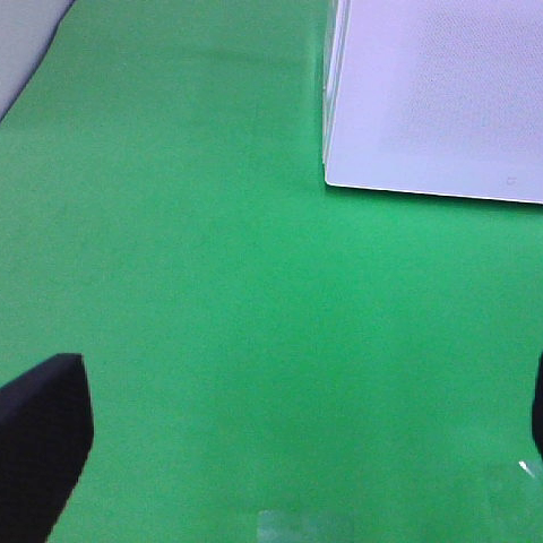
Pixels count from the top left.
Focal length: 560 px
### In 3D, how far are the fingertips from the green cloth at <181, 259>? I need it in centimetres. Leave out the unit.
36.0

